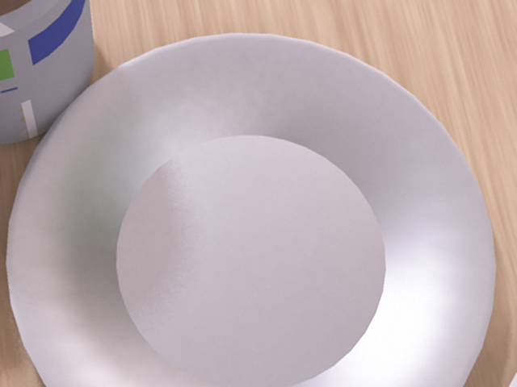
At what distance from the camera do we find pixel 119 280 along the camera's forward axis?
441 millimetres

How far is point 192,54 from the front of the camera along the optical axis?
46.7cm

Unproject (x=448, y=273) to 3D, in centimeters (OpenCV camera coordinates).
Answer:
(7.3, 3.1, 44.3)

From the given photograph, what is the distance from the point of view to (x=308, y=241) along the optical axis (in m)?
0.453

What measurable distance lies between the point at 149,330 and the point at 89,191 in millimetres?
60

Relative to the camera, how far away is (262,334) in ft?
1.434

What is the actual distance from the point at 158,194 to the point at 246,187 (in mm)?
35

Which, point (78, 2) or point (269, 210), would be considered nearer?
point (78, 2)

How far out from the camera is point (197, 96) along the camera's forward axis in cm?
46.5

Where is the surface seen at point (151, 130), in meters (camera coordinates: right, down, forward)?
(-0.043, -0.025, 0.460)

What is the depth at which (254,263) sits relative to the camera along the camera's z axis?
1.469ft

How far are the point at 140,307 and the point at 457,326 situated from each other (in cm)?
12.0

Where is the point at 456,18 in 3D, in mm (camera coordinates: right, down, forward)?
(86, -76, 503)

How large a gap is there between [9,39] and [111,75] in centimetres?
7.7

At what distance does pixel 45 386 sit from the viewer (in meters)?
0.427

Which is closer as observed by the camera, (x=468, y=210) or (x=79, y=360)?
(x=79, y=360)

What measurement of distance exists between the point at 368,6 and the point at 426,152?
8.0cm

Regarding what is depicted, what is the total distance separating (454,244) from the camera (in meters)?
0.447

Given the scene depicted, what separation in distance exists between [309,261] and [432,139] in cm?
7.0

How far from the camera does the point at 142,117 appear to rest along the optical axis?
0.459 m
